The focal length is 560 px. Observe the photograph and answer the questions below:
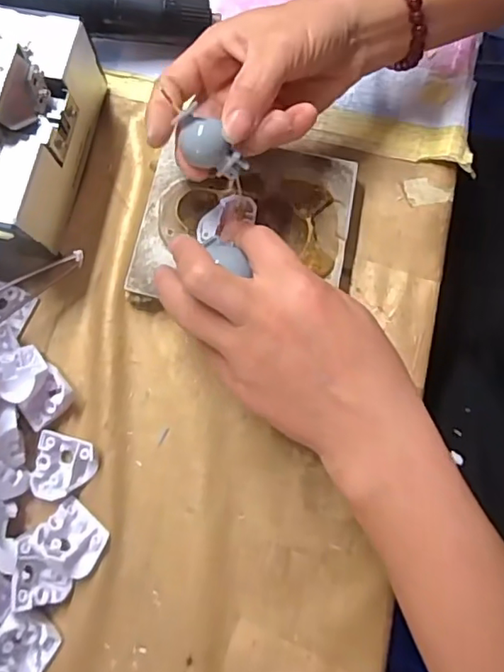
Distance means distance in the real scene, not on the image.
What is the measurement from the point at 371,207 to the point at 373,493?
168 millimetres

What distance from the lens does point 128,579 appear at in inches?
12.99

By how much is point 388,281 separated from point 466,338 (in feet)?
0.339

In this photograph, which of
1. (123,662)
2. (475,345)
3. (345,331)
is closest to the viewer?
(345,331)

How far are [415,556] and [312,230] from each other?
154mm

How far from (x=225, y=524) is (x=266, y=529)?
2.1 centimetres

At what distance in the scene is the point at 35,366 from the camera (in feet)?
1.015

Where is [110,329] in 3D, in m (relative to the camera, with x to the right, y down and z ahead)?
(-0.085, -0.009, 0.337)

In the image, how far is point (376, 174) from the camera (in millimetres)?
350

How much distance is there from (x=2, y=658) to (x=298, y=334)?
21.3cm

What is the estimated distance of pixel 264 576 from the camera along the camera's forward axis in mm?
334

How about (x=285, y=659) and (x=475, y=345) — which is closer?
(x=285, y=659)

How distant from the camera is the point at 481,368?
0.412m

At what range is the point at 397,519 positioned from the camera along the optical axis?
0.856 ft

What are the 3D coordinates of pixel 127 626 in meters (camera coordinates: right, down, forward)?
(-0.066, 0.136, 0.331)

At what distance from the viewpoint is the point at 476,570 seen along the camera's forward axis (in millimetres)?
264

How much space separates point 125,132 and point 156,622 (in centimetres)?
27.1

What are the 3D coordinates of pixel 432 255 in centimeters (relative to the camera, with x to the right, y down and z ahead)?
(10.6, -5.5, 34.9)

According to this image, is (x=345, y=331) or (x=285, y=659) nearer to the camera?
(x=345, y=331)

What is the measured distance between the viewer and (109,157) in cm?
34.5

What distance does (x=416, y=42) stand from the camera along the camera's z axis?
284 mm

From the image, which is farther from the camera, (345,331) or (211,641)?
(211,641)

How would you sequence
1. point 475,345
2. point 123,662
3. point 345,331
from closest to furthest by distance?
point 345,331
point 123,662
point 475,345
